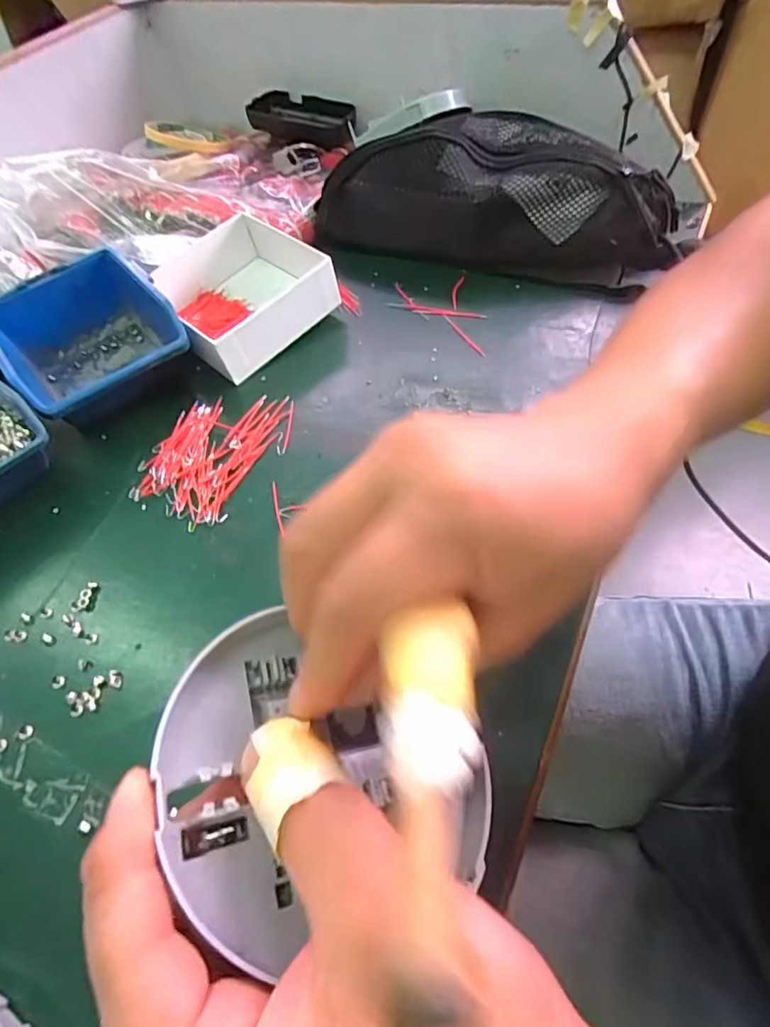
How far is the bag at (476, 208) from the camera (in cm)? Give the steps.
Edges: (333, 169), (678, 222)
Physical size ≈ 29.1 cm
Size in pixels = sqrt((678 - 333)^2 + (222 - 169)^2) = 349 px
Focal length ≈ 530 px
Depth = focal length * physical size / size in pixels = 530 * 29.1 / 349 = 44.2 cm
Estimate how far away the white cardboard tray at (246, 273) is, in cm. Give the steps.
Edges: (197, 355), (327, 255)
Physical size ≈ 13.1 cm
Size in pixels = sqrt((327 - 197)^2 + (355 - 255)^2) = 164 px
Depth = focal length * physical size / size in pixels = 530 * 13.1 / 164 = 42.3 cm
